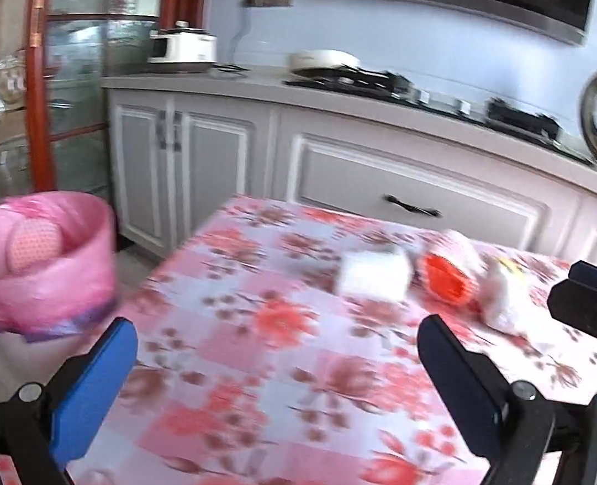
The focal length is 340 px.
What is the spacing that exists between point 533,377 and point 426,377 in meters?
0.146

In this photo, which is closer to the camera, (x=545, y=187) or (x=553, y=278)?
(x=553, y=278)

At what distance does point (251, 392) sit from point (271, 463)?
0.072 meters

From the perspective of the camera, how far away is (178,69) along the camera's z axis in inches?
44.39

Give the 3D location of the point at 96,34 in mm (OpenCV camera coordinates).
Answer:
(-831, -858, 1034)

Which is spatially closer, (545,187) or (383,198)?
(545,187)

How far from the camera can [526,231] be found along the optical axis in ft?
2.027

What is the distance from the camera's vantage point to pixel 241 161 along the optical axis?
899 mm

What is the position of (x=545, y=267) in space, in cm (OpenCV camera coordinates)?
(48.3, 5.4, 53.5)

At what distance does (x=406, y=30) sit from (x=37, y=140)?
1431 millimetres

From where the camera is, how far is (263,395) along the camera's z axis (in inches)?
10.96

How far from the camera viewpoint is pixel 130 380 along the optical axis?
10.46 inches

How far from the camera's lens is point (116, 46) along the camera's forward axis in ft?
3.774

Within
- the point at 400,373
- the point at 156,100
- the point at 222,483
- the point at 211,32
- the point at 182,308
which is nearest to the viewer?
the point at 222,483

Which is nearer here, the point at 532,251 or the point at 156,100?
the point at 532,251

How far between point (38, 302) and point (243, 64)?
1409 millimetres

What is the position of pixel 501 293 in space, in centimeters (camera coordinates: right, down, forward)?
(24.7, 6.4, 35.9)

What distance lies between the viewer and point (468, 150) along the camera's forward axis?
0.616 meters

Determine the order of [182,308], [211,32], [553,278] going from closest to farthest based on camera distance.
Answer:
[182,308]
[553,278]
[211,32]

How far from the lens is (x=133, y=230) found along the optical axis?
1306 millimetres

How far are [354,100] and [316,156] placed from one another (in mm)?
173

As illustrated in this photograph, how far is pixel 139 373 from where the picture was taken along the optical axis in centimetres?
27.5

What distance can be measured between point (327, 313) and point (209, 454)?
0.687 ft
